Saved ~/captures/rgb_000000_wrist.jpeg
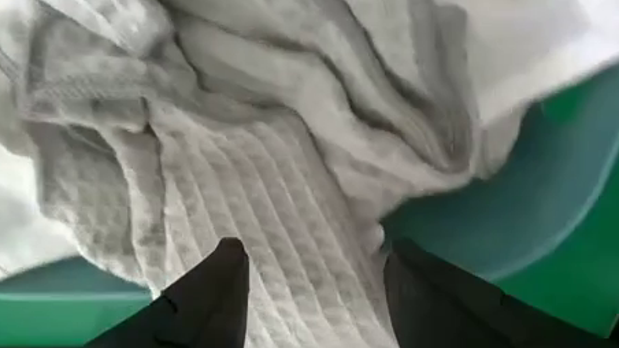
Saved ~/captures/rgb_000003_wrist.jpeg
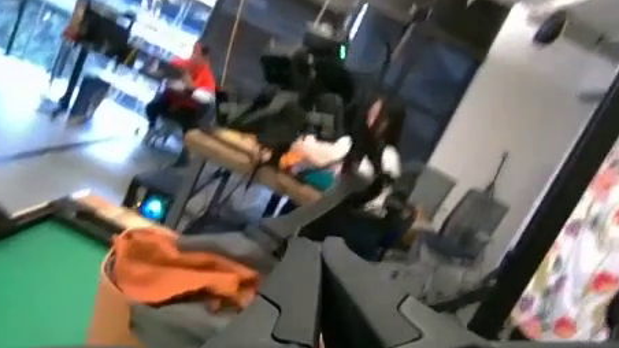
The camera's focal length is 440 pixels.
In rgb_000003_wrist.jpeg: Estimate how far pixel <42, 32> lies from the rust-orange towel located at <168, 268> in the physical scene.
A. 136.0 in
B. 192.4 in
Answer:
B
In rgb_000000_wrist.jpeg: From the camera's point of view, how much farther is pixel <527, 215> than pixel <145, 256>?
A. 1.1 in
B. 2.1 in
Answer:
A
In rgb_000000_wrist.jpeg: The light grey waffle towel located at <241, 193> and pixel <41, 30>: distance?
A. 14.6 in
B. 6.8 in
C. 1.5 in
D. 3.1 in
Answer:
D
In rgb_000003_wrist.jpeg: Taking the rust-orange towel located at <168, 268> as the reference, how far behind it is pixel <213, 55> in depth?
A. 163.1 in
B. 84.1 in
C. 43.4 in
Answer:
A
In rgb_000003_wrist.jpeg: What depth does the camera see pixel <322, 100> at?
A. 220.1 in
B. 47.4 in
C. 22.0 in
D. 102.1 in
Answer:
C
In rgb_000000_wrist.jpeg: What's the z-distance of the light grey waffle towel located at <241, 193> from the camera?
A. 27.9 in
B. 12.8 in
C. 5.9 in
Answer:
C
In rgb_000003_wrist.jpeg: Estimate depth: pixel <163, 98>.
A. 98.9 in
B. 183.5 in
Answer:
B
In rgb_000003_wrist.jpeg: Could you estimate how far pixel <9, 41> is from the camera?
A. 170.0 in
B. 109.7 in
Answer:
A
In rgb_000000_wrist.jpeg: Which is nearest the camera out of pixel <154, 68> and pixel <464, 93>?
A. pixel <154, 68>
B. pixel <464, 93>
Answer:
A
